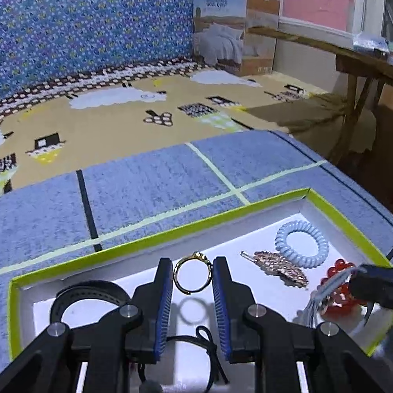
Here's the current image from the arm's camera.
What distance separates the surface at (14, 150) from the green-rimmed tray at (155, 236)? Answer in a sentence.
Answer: The distance separating the surface at (14, 150) and the green-rimmed tray at (155, 236) is roughly 53.4 cm.
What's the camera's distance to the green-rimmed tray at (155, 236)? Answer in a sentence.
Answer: In this image, the depth of the green-rimmed tray at (155, 236) is roughly 17.3 cm.
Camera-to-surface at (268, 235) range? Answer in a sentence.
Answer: In this image, the depth of the surface at (268, 235) is roughly 21.6 cm.
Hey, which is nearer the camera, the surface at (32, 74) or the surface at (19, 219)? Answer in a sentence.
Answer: Weighing the surface at (32, 74) against the surface at (19, 219) for camera distance, the nearer is the surface at (19, 219).
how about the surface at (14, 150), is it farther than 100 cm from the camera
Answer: Nope.
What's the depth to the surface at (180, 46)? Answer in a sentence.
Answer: The estimated depth of the surface at (180, 46) from the camera is 124.2 cm.
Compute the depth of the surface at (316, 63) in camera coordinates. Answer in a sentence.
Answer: The surface at (316, 63) appears at a camera distance of 103.6 cm.
